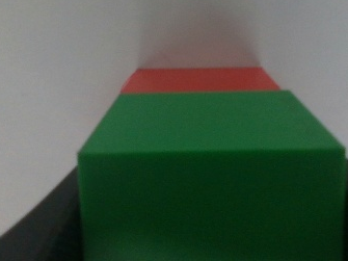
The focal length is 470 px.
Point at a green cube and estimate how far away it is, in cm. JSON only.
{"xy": [212, 183], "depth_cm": 9.0}
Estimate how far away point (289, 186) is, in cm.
9.1
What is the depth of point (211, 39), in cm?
17.7
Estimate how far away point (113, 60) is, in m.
0.177
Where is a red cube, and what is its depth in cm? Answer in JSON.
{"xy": [201, 81], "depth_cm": 16.3}
